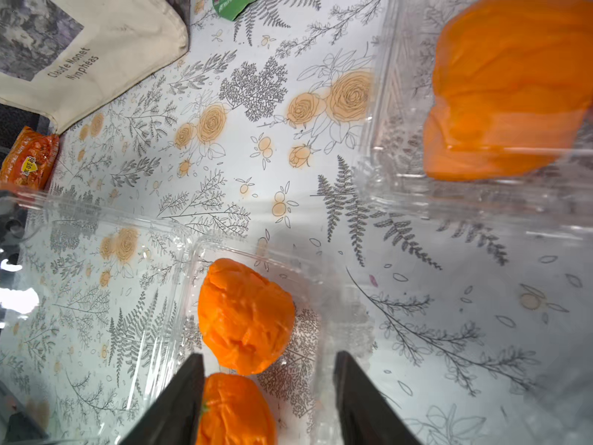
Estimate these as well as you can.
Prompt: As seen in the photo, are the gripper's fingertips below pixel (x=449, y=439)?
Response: no

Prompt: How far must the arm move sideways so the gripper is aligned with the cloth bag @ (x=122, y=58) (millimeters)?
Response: left by 200

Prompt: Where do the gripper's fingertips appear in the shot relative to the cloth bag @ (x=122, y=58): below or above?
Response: below

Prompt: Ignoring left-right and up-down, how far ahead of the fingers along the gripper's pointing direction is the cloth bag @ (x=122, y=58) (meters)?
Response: 0.337

